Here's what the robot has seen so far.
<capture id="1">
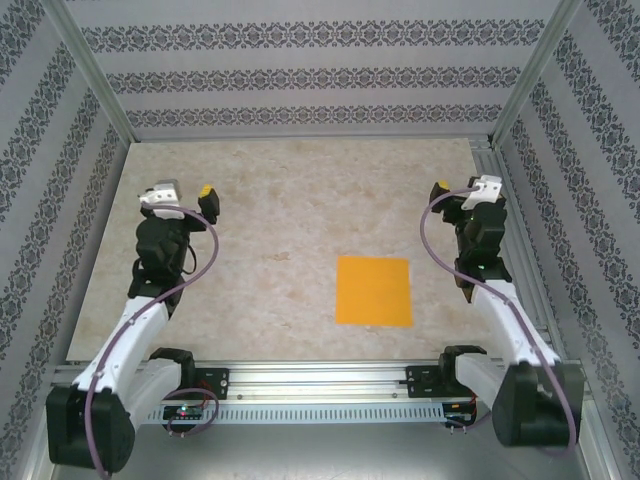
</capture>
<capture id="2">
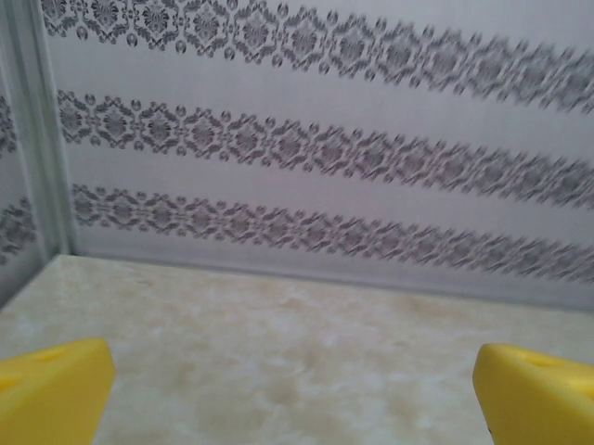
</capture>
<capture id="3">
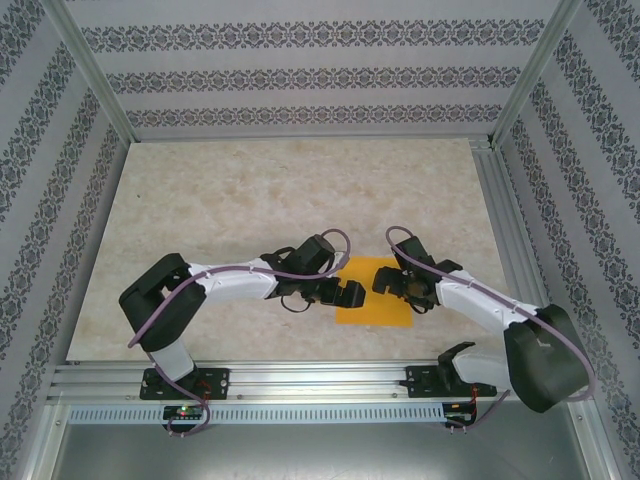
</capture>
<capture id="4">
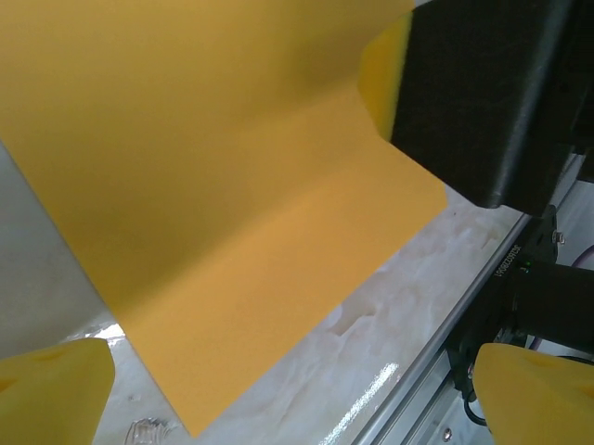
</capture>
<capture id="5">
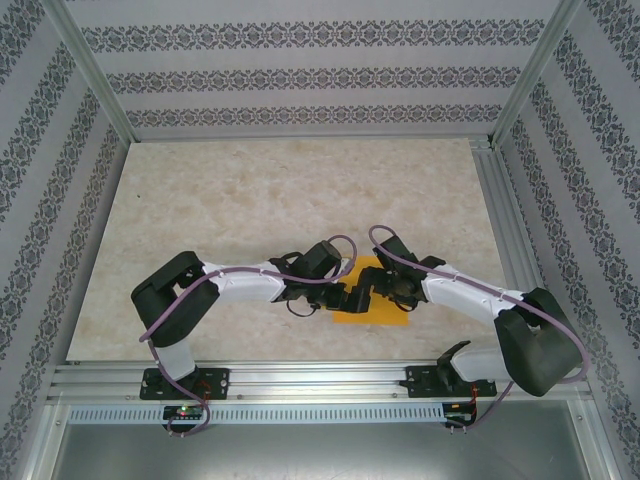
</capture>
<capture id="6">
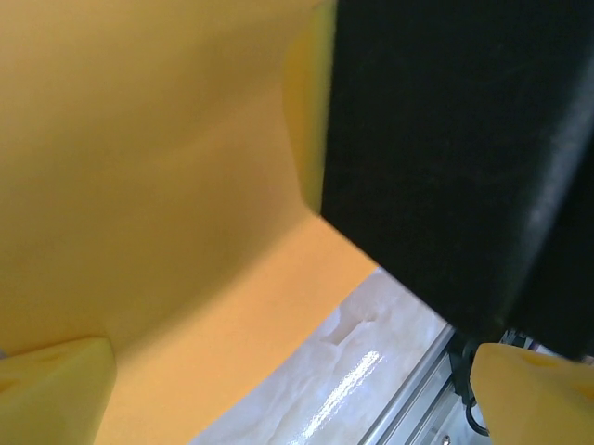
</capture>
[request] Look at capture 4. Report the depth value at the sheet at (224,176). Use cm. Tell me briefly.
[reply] The sheet at (224,176) sits 12.9 cm from the camera.
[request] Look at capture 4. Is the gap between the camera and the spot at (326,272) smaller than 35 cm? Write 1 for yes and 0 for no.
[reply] 1
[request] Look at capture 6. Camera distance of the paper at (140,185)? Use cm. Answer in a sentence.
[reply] Seen from the camera, the paper at (140,185) lies at a depth of 9.4 cm.
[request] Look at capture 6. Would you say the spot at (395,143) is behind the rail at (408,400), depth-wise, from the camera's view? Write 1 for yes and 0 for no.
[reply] 0
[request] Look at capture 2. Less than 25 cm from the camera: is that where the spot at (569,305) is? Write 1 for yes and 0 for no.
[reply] 0
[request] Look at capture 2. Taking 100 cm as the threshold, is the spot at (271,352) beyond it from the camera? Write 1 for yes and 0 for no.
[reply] 0
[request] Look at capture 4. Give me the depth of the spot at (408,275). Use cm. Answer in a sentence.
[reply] The spot at (408,275) appears at a camera distance of 21.4 cm.
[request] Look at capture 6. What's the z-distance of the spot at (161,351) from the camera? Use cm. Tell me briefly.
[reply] The depth of the spot at (161,351) is 10.6 cm.
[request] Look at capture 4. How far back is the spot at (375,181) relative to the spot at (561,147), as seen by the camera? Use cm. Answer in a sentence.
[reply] From the viewpoint, the spot at (375,181) is farther than the spot at (561,147) by approximately 10.1 cm.
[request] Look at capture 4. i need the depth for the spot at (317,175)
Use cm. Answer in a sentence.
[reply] From the lens, the spot at (317,175) is about 15.7 cm away.
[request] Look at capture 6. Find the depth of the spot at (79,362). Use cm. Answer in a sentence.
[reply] Measured from the camera, the spot at (79,362) is 8.0 cm away.
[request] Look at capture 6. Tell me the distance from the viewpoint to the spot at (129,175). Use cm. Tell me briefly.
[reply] The depth of the spot at (129,175) is 9.2 cm.
